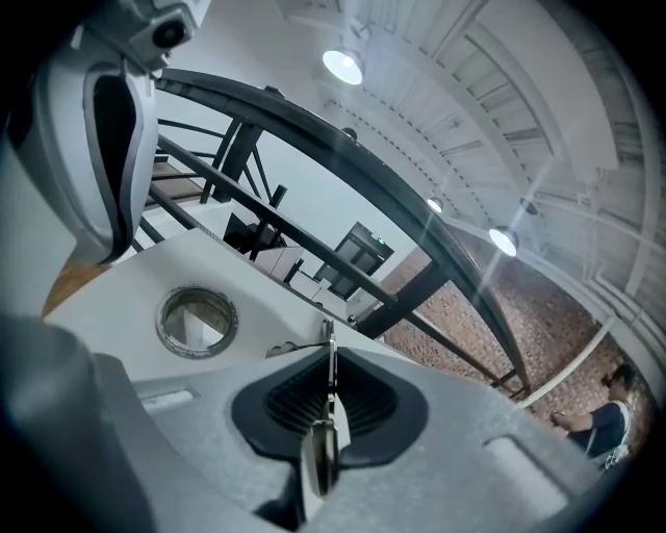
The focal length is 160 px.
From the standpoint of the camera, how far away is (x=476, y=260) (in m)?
3.113

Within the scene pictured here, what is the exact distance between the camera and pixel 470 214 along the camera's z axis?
4028 millimetres

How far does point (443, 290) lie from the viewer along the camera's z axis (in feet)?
11.699

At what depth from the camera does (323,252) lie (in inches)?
14.35

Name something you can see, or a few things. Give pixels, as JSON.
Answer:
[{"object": "clip", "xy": [332, 359]}]

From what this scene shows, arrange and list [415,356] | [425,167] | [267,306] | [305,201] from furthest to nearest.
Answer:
[305,201] → [425,167] → [415,356] → [267,306]

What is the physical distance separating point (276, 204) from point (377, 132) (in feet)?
13.518

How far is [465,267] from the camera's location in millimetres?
323

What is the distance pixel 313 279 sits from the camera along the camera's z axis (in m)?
6.708

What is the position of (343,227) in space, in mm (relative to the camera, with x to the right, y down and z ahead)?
(317, -1487, 5640)

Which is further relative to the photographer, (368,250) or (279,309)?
(368,250)

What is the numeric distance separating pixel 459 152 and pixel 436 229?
11.960ft

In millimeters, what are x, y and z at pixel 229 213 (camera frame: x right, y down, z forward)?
(-1193, -610, 1523)

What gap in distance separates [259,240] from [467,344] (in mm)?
4895

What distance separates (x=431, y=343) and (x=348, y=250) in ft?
14.334

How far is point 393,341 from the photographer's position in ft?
13.149

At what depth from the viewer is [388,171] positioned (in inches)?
10.07

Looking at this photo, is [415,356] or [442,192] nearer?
[415,356]
